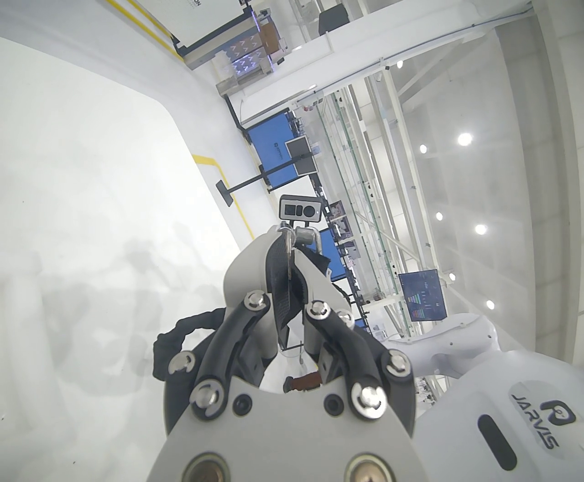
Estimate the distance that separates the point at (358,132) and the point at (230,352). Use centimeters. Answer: 536.7 cm
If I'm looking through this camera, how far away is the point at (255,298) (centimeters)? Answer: 9.1 cm
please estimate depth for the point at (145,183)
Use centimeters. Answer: 40.6 cm
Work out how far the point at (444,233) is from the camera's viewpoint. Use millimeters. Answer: 4436 mm
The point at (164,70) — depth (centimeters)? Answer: 221.2 cm
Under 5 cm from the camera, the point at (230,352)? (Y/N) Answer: N
